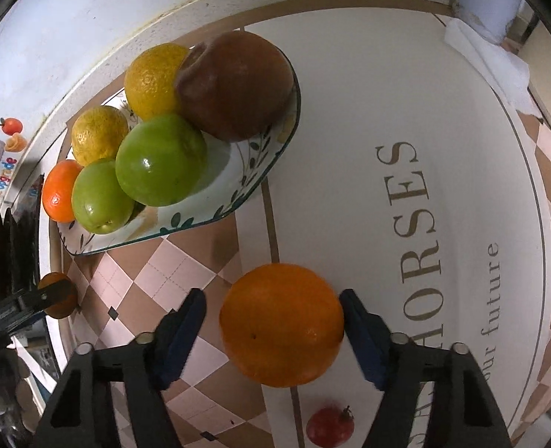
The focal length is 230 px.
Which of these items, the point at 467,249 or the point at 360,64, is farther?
the point at 360,64

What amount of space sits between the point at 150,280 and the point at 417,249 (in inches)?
7.49

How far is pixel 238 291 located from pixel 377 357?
66 mm

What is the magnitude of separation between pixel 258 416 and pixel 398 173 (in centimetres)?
19.6

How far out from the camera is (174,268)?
0.155 m

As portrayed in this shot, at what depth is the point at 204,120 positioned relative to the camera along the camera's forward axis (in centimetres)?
10.2

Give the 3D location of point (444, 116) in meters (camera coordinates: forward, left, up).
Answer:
(0.121, -0.124, 0.080)

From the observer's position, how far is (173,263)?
155mm

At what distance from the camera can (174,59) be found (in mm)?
109

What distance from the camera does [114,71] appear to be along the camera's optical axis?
204 millimetres

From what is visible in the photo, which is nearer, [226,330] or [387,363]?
[387,363]

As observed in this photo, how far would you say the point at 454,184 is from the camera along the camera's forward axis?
116mm

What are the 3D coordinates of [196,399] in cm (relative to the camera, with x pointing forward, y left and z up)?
(13.9, 6.4, -14.2)

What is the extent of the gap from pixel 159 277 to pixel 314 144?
0.147 meters

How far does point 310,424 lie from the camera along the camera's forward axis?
104 millimetres

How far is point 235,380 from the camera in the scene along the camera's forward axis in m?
0.134

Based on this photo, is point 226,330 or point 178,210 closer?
point 226,330
